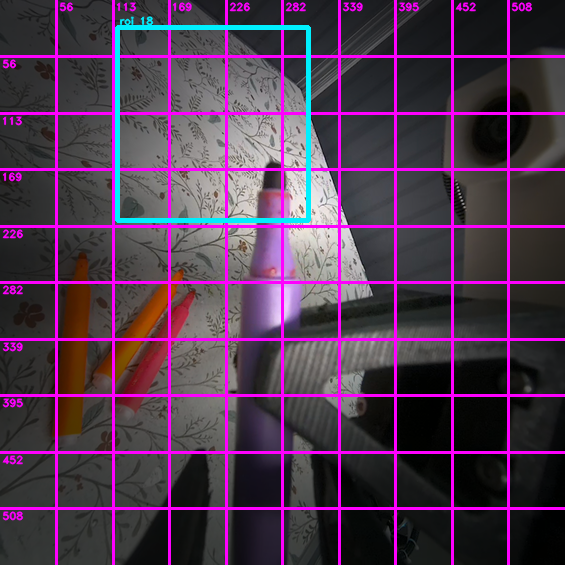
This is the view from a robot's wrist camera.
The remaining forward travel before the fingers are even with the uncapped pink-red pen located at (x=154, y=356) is 13.9 cm.
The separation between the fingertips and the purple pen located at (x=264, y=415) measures 2.8 cm.
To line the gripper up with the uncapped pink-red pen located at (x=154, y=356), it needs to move 8.2 cm left.
